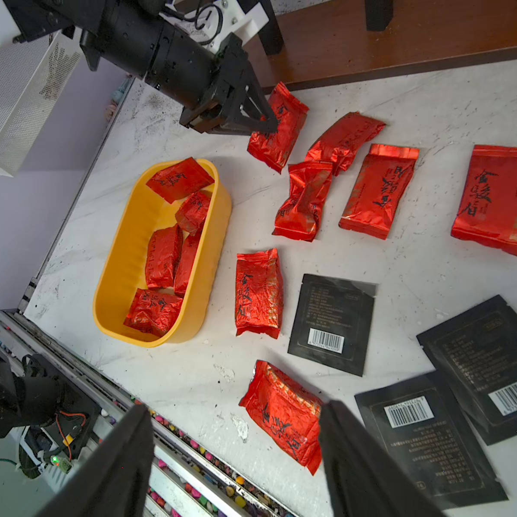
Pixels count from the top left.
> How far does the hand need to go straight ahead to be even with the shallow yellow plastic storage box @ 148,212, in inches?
15.4 inches
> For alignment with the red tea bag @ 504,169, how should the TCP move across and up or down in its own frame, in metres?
right: 0.261 metres; up: 0.030 metres
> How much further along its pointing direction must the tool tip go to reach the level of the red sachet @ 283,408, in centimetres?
13.0 centimetres
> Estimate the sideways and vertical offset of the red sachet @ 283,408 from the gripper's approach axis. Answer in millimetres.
right: 48 millimetres; down: 168 millimetres
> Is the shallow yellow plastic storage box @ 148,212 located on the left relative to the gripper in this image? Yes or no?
yes
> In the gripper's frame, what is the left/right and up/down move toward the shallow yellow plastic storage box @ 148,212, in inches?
left: 5.6 inches; down: 2.8 inches
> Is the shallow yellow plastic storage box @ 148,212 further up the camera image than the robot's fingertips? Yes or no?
yes
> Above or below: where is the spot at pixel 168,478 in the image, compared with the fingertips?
below
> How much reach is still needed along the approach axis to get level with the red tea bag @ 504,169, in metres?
0.224 metres
